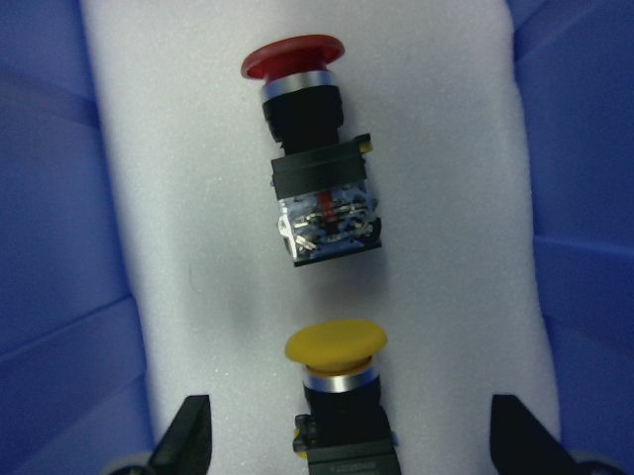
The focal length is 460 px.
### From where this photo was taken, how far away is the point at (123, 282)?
About 19 centimeters

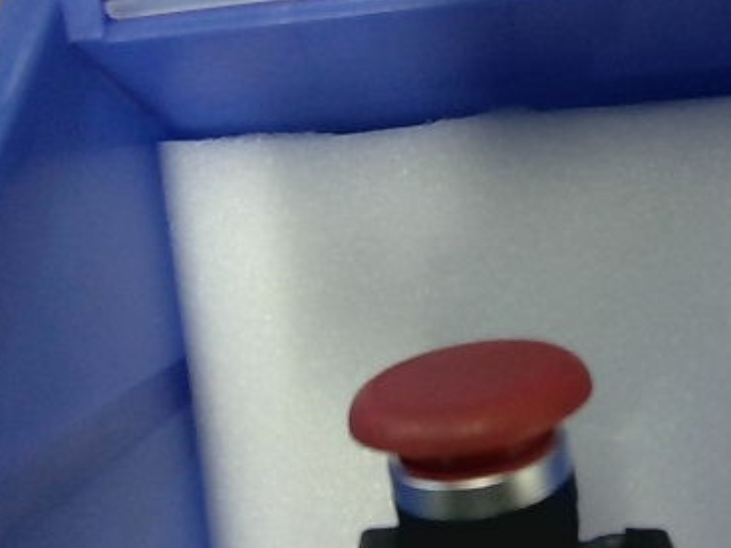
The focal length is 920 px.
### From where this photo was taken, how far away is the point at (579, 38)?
About 19 centimeters

